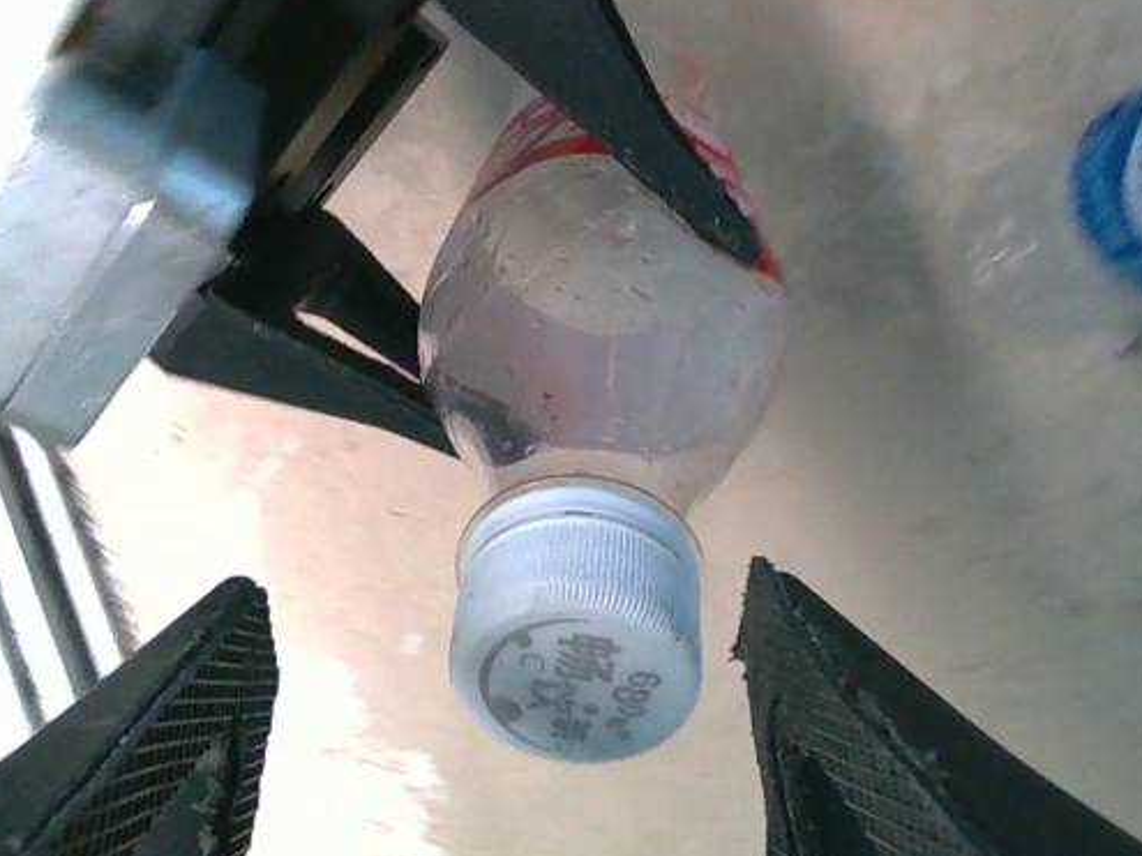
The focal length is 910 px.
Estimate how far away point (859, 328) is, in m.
0.331
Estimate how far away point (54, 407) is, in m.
0.100
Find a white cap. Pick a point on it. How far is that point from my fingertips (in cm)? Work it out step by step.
Where the fingertips would meet: pixel (505, 621), depth ≈ 9.6 cm
White cap: pixel (575, 642), depth ≈ 9.9 cm
Ahead = object depth − fingertip depth = 9.9 − 9.6 = 0.3 cm
Right of the fingertips ≈ 0.8 cm
Down from the fingertips ≈ 0.4 cm
Distance = √(ahead² + right² + down²) = √(0.3² + 0.8² + 0.4²) = 0.9 cm
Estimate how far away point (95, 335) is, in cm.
9.6
